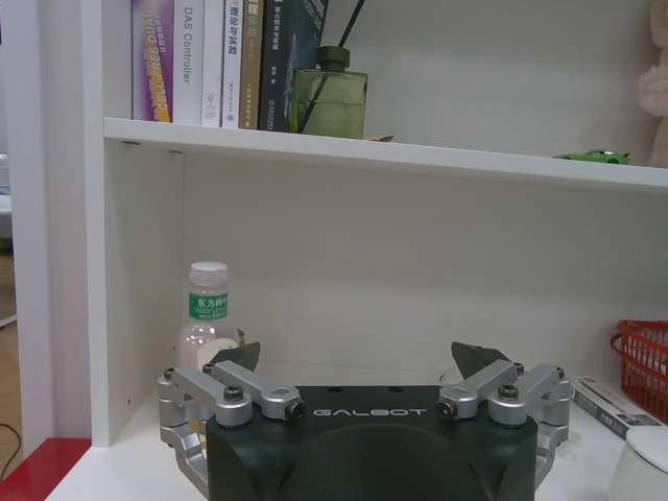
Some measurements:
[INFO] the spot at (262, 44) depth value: 429 millimetres
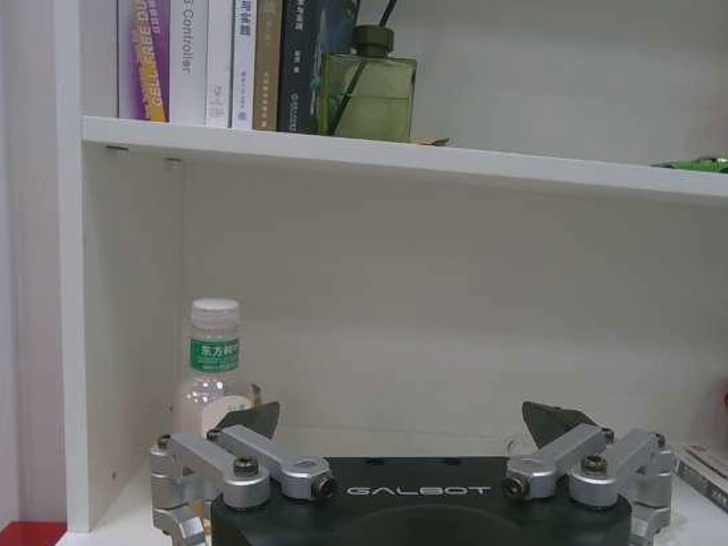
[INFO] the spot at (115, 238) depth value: 465 millimetres
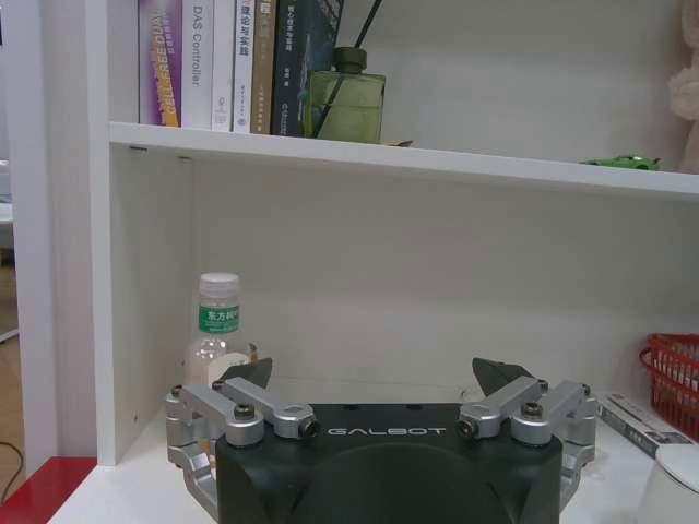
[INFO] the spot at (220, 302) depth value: 439 millimetres
